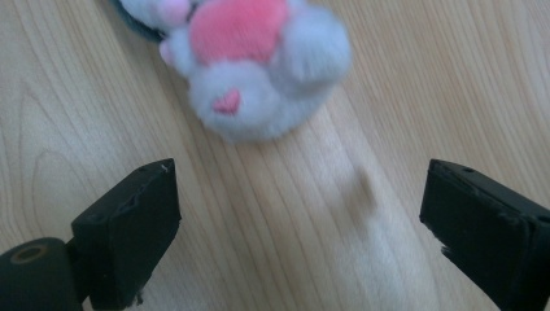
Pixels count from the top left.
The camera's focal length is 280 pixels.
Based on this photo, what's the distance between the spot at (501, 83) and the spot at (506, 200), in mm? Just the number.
101
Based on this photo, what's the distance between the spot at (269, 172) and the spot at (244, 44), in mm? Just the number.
59
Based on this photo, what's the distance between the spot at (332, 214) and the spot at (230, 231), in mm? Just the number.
46
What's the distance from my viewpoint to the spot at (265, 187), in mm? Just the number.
125
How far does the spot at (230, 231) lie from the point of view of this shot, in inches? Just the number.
4.8
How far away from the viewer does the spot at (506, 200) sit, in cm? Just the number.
6.4
